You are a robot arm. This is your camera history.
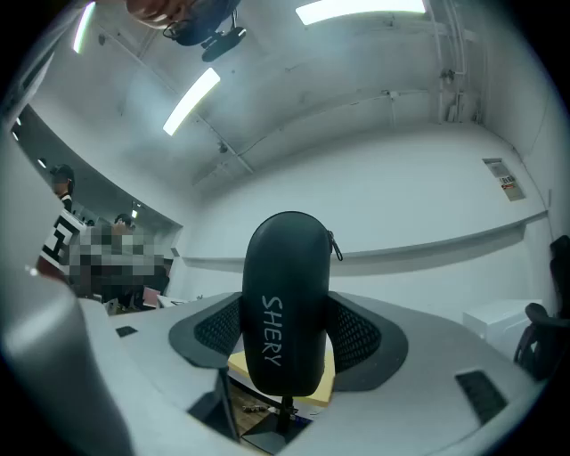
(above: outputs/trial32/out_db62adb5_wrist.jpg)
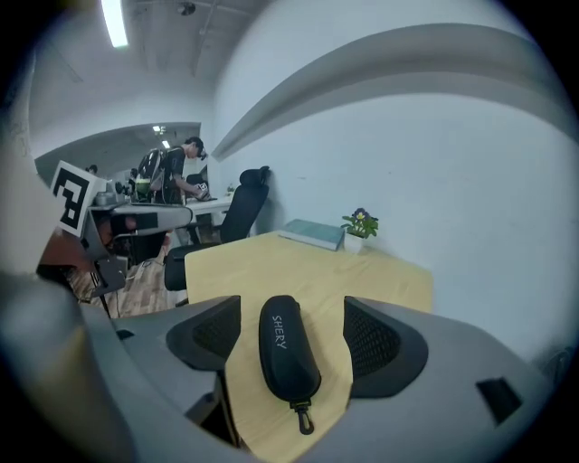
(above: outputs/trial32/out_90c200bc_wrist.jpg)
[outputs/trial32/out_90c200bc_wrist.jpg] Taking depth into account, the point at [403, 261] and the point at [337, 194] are 1.3ft apart.
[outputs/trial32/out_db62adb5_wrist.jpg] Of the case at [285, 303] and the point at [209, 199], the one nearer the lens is the case at [285, 303].
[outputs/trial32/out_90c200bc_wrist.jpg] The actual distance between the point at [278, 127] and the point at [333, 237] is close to 2.7ft.
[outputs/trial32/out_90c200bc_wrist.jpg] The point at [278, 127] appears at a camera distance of 2.6ft.
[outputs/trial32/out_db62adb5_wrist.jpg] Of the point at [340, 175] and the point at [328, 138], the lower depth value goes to the point at [340, 175].
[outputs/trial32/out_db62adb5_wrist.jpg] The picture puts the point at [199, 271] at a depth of 6.8ft.
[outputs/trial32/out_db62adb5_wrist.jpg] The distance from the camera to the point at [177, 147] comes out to 6.7ft.
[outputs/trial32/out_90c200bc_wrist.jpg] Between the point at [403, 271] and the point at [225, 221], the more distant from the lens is the point at [225, 221].
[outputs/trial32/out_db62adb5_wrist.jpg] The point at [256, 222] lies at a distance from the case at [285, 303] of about 5.2ft.
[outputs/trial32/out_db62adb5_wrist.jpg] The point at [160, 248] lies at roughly 10.9ft from the camera.
